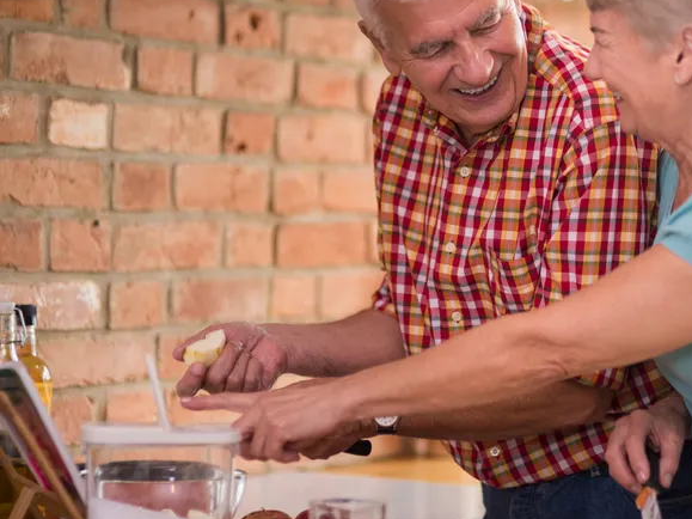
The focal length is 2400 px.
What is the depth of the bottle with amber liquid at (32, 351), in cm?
236.3
